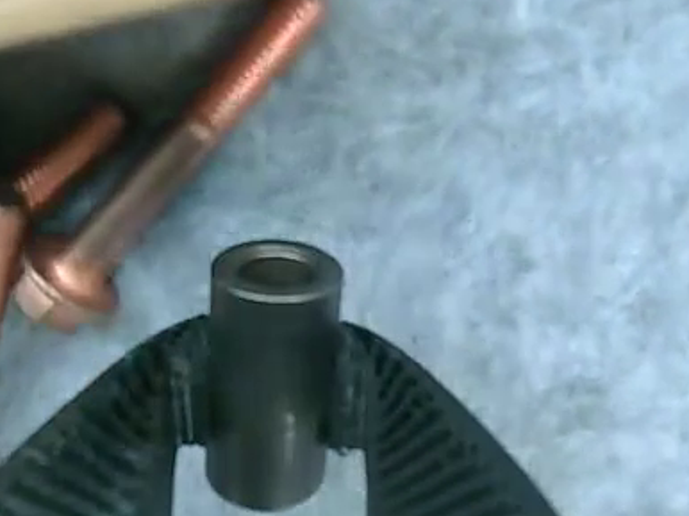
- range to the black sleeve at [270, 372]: 4.4 inches
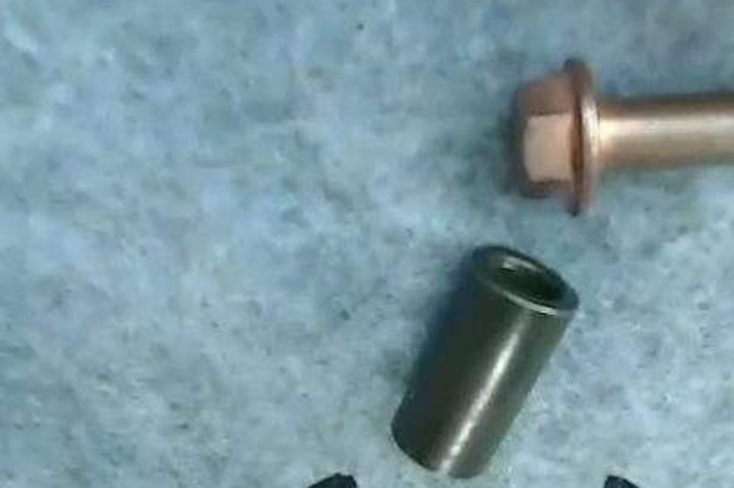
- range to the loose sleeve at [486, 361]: 5.0 inches
